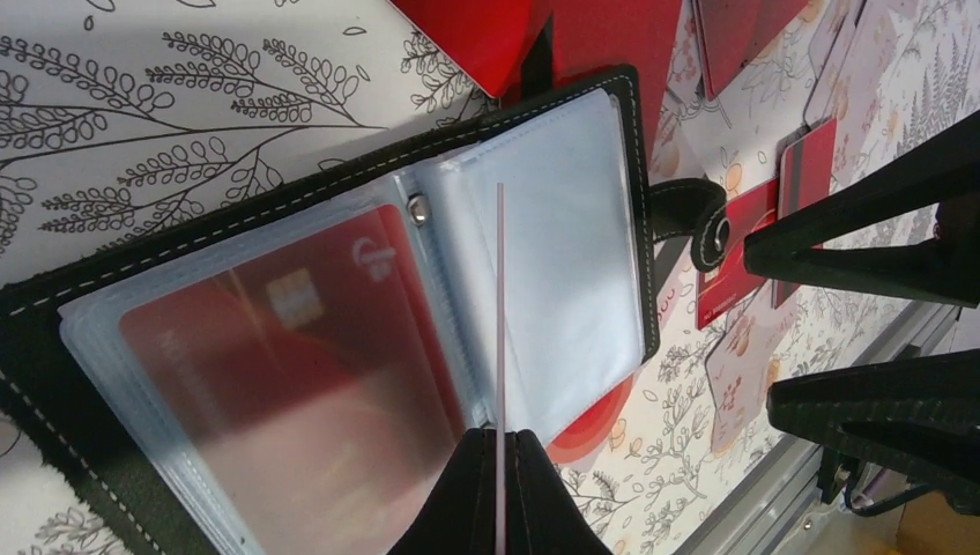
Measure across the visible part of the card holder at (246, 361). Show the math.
Real size ≈ 16.2 cm
Opposite edges: (60, 469), (724, 224)
Size in the image = √((724 − 60)² + (469 − 224)²) = 708 px
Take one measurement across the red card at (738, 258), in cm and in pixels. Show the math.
Real size ≈ 7.2 cm
Opposite edges: (712, 321), (773, 179)
Size in the image = √((773 − 712)² + (321 − 179)²) = 155 px
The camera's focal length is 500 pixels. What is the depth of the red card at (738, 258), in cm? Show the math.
Depth = focal length × real size / size in the image = 500 × 7.2 / 155 = 23.2 cm
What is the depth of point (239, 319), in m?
0.09
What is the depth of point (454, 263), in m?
0.12
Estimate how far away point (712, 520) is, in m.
0.30
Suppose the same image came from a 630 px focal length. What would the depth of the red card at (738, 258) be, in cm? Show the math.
Depth = focal length × real size / size in the image = 630 × 7.2 / 155 = 29.3 cm
